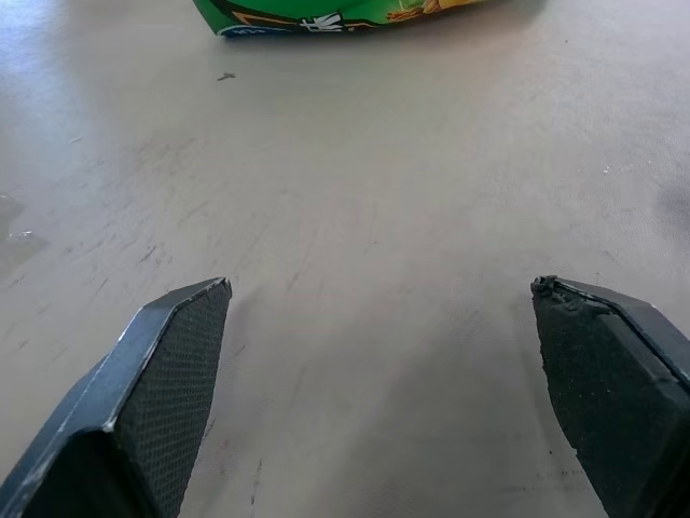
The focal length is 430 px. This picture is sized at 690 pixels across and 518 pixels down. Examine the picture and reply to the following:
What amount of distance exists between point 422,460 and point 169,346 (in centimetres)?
5.5

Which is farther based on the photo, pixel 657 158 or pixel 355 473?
pixel 657 158

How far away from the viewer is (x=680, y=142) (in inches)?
5.63

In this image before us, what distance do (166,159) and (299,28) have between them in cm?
9.5

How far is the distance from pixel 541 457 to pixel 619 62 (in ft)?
0.561

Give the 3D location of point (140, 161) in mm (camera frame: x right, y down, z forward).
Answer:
(-77, -38, 164)

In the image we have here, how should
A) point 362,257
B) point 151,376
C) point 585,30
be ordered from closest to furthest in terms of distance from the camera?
point 151,376 < point 362,257 < point 585,30

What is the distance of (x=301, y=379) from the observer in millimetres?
101

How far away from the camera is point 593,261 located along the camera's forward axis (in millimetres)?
116

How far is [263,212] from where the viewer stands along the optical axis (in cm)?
13.9

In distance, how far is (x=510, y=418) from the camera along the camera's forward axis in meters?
0.091

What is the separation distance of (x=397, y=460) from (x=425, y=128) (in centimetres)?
11.7

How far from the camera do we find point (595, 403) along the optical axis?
0.237ft

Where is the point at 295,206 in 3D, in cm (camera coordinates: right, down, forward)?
(-1.4, -1.7, 14.0)

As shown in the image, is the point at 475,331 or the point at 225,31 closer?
the point at 475,331

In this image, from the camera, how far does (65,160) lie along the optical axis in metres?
0.170

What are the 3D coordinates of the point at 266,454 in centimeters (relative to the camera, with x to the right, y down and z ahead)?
(-1.6, 4.2, 9.1)

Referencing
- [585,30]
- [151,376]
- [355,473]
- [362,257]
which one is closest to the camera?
[151,376]

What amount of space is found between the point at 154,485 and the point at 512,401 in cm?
7.3

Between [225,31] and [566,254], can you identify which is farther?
[225,31]

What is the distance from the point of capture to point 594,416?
0.236 feet

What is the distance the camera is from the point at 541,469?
85 mm

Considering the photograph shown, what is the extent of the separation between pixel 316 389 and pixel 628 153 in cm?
13.0
